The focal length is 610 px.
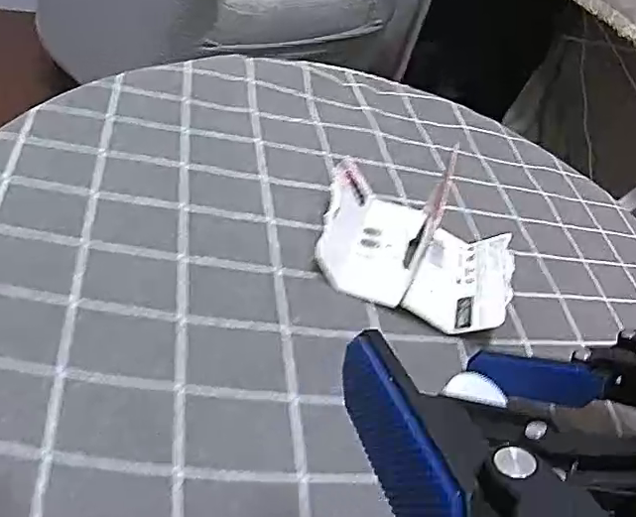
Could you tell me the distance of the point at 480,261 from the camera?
0.306 m

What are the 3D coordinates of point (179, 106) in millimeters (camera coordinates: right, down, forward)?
(-77, -86, 330)

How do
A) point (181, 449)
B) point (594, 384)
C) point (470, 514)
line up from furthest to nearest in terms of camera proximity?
point (594, 384)
point (181, 449)
point (470, 514)

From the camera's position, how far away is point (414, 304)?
27.0 centimetres

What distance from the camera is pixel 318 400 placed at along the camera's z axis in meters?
0.221

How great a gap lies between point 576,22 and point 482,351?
168.2 centimetres

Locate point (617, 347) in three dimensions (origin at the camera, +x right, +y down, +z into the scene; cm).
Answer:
(12.3, 3.8, 22.4)

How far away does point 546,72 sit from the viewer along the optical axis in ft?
5.515

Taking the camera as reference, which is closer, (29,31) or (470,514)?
(470,514)

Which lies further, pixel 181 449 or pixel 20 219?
pixel 20 219

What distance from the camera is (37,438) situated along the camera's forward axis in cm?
16.9

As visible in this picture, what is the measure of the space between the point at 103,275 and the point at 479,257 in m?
0.185

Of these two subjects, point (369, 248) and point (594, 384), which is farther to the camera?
point (369, 248)

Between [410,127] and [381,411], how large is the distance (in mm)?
325

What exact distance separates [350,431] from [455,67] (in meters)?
1.609

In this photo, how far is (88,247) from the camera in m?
0.234

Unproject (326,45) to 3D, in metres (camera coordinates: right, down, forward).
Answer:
(0.029, -0.419, 1.167)

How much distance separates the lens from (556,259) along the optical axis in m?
0.347

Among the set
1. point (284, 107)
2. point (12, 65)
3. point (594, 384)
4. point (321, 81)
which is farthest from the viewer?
point (12, 65)

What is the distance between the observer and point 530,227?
0.363 metres

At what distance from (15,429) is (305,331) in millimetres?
117

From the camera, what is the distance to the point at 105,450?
176 mm

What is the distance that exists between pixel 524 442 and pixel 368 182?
188 mm
